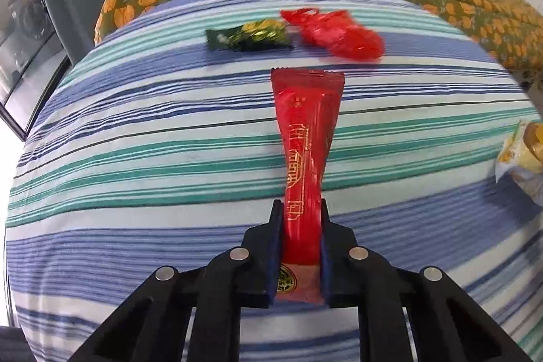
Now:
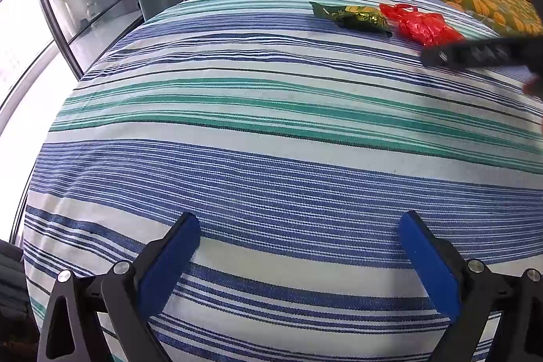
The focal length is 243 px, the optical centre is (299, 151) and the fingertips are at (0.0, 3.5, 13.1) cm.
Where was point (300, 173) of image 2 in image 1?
[219, 239]
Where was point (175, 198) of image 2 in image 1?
[124, 283]
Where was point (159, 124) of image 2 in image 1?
[89, 212]
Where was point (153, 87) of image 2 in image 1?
[76, 169]
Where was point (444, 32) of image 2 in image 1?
[350, 33]
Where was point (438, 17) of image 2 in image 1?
[343, 14]
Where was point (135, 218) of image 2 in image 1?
[101, 306]
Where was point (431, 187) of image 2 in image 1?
[357, 220]
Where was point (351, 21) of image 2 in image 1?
[248, 44]
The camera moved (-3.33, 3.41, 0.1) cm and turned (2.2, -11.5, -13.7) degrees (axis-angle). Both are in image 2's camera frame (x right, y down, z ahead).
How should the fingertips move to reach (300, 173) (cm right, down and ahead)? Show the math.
Same point in image 1: (219, 239)
Lens distortion: too large to triangulate
Depth ≈ 13.0 cm
Right of the camera = (x - centre x) · depth / focal length = (300 - 299) · 13.0 / 243 = 0.1 cm
Down from the camera = (y - centre y) · depth / focal length = (173 - 151) · 13.0 / 243 = 1.2 cm
From the fingertips = (right, down, depth) - fingertips = (0.1, 1.2, 13.0) - (0.0, 3.5, 13.1) = (0.1, -2.3, -0.1) cm
Between the fingers? no
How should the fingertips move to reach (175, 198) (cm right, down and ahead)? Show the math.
Same point in image 1: (124, 283)
Lens distortion: too large to triangulate
Depth ≈ 12.0 cm
Right of the camera ≈ -6.9 cm
Down from the camera ≈ 2.6 cm
From the fingertips = (right, down, depth) - fingertips = (-6.9, 2.6, 12.0) - (0.0, 3.5, 13.1) = (-6.9, -0.9, -1.1) cm
Between the fingers? no
